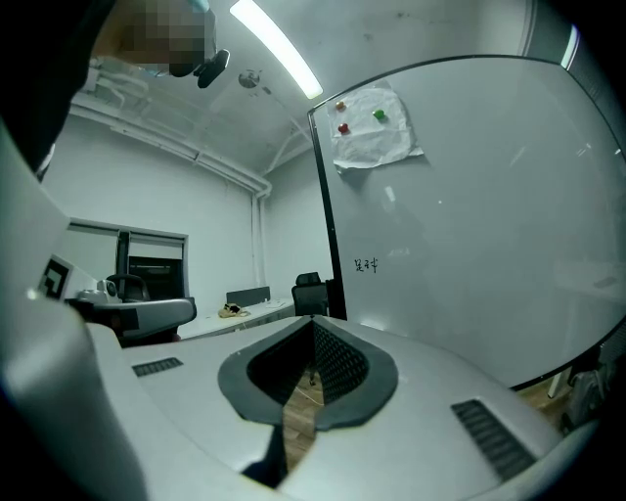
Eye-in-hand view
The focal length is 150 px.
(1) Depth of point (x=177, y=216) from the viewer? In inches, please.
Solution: Approximately 61.3 inches.
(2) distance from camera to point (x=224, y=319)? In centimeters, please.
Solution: I'd estimate 141.8 centimeters.
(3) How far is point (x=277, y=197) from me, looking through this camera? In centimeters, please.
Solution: Close to 277.5 centimeters.
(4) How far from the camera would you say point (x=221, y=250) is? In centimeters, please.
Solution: 205.3 centimeters or so.
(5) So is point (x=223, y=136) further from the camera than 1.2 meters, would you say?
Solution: yes
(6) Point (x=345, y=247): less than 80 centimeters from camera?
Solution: yes
